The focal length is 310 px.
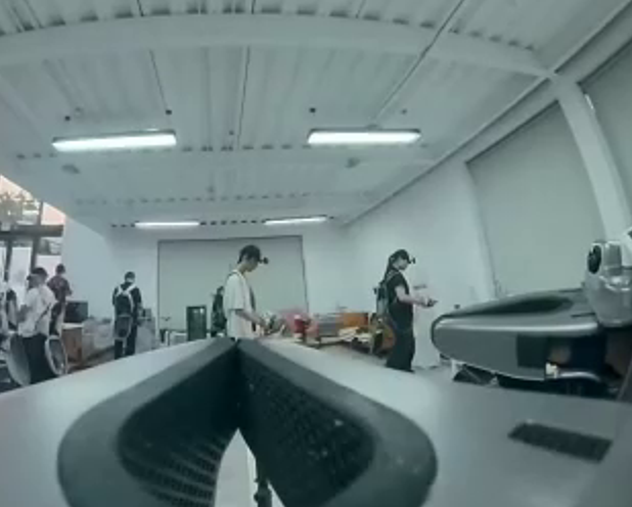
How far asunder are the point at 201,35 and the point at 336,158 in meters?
2.639

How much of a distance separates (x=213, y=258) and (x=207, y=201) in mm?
1269

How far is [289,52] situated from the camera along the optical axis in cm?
209.4

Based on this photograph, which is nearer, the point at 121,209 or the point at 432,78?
the point at 432,78

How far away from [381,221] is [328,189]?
1326 mm

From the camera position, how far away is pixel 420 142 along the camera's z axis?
418.7 centimetres

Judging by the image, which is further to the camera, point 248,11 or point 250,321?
point 250,321

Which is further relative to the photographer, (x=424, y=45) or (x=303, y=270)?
(x=303, y=270)

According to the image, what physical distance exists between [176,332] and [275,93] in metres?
5.178

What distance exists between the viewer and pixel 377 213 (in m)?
6.299

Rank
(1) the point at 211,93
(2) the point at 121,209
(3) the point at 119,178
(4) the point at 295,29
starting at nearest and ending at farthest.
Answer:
(4) the point at 295,29 → (1) the point at 211,93 → (3) the point at 119,178 → (2) the point at 121,209

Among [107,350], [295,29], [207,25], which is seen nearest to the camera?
[207,25]

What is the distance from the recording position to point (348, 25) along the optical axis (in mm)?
1847

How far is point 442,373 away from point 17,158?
6.335m

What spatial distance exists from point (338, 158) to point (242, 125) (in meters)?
1.432

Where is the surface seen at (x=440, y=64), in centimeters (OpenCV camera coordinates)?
(123.2, -166.0, 254.1)

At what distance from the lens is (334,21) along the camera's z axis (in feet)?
5.943

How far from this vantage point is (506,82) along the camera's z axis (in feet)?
9.714

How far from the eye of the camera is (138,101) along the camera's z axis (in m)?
2.245

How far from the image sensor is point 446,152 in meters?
4.221

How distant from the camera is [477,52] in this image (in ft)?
7.549

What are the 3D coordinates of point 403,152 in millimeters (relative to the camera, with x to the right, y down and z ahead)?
(1269, -1369, 4258)

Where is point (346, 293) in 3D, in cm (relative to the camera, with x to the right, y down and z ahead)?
(68.8, 89.2, 717.9)
